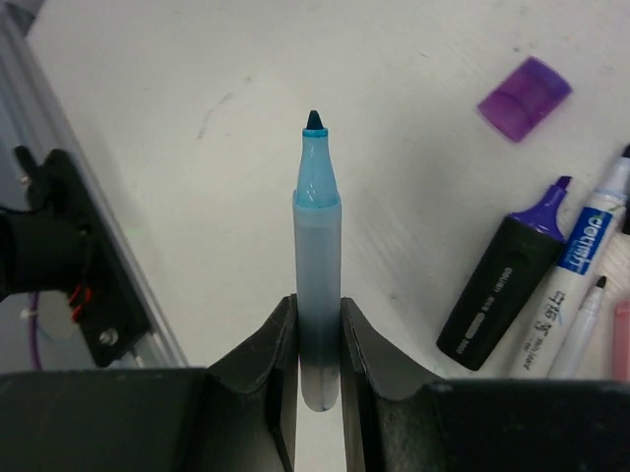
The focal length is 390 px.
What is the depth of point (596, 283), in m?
0.167
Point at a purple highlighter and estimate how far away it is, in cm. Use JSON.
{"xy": [528, 241], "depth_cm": 16.9}
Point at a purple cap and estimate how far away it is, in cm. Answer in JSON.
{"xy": [535, 88], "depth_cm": 17.2}
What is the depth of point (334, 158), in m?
0.232
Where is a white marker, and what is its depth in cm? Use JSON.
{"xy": [598, 221], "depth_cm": 15.9}
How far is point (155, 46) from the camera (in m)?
0.308
